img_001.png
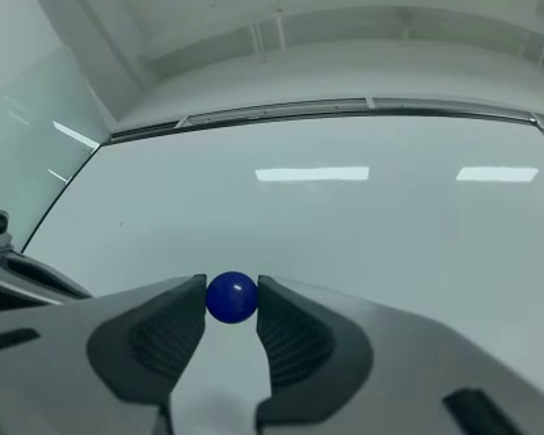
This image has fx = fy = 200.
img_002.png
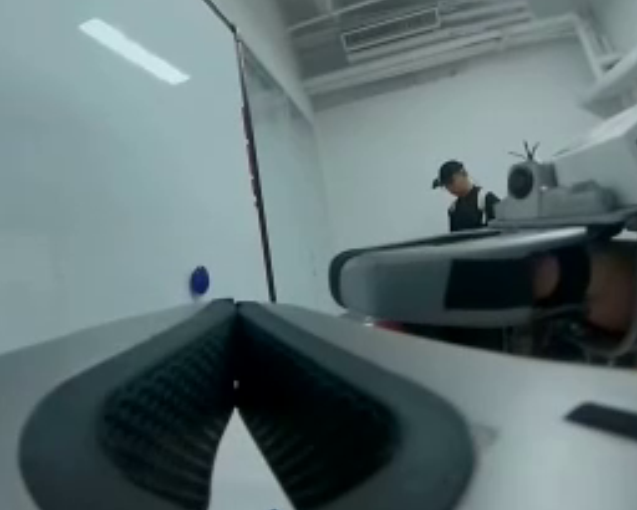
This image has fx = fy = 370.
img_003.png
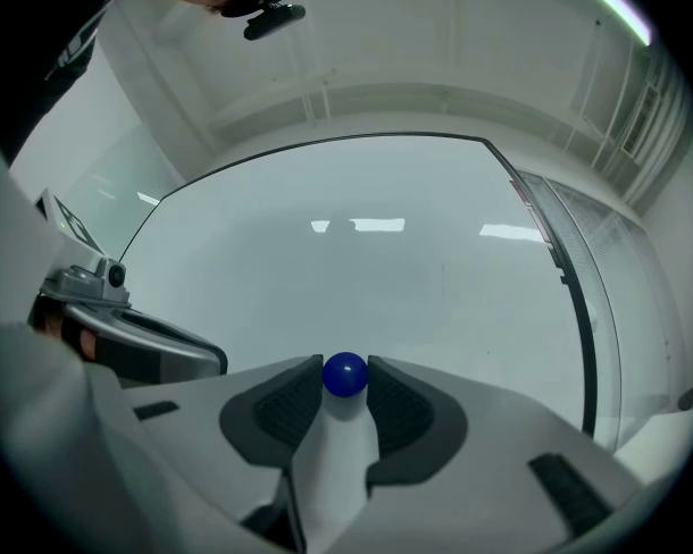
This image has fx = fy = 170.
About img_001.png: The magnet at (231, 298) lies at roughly 0.104 meters from the camera.
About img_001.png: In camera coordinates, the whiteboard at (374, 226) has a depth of 0.210 meters.
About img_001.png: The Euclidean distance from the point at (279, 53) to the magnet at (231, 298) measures 2.037 meters.
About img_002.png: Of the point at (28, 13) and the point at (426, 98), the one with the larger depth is the point at (426, 98).
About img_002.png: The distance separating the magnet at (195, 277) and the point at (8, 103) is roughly 0.258 meters.
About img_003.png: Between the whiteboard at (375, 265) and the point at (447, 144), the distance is 0.301 meters.
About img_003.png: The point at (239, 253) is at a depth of 0.197 meters.
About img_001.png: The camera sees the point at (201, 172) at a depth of 0.306 meters.
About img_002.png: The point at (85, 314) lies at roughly 0.240 meters from the camera.
